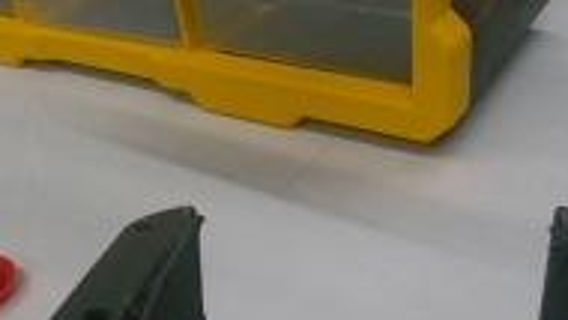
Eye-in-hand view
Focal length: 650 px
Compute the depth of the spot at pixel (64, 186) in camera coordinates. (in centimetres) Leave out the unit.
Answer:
28
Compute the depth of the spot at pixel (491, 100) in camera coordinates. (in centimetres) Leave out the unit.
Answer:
30
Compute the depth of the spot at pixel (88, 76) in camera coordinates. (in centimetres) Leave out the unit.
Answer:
38
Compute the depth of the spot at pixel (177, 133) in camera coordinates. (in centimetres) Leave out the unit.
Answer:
31
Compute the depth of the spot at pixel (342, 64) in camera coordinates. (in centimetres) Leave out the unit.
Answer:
28
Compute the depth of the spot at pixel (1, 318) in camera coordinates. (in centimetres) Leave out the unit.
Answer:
22
